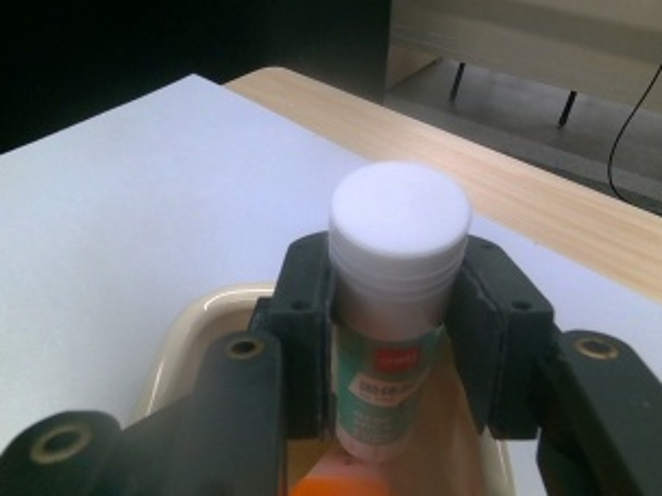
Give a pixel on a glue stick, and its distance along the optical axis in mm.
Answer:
[393,299], 85 mm

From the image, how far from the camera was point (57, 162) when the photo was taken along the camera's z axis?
1.315ft

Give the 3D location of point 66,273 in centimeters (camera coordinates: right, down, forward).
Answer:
(-16.5, 1.6, 30.1)

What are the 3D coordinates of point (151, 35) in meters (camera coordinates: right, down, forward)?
(-0.300, -0.356, 0.795)

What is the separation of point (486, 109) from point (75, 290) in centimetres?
166.9

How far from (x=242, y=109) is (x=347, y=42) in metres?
0.797

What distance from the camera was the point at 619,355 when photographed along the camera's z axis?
0.211ft

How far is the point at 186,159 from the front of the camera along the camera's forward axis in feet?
1.265

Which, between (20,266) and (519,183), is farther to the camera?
(519,183)

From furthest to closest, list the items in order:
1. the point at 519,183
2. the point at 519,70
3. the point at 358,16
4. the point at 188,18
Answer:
the point at 519,70 > the point at 358,16 > the point at 188,18 > the point at 519,183

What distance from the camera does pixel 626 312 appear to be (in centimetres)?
24.1

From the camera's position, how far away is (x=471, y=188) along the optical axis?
1.188 ft

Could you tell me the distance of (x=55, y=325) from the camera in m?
0.271

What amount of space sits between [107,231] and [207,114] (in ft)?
0.531

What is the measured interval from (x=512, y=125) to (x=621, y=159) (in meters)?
0.367

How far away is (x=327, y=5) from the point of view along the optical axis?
3.412 feet

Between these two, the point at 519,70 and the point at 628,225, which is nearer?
the point at 628,225

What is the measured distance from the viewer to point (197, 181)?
36.1 cm
